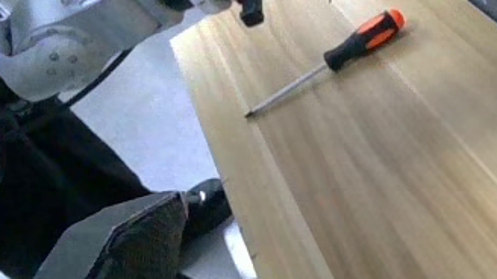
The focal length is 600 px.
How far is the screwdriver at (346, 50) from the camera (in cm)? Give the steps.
True size ≈ 18.2 cm
Edges: (245, 114), (402, 16)
Apparent size = sqrt((402 - 245)^2 + (114 - 16)^2) = 185 px
Distance = focal length * true size / apparent size = 600 * 18.2 / 185 = 59.0 cm
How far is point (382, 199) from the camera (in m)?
0.471
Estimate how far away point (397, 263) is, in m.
0.430
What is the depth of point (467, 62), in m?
0.531
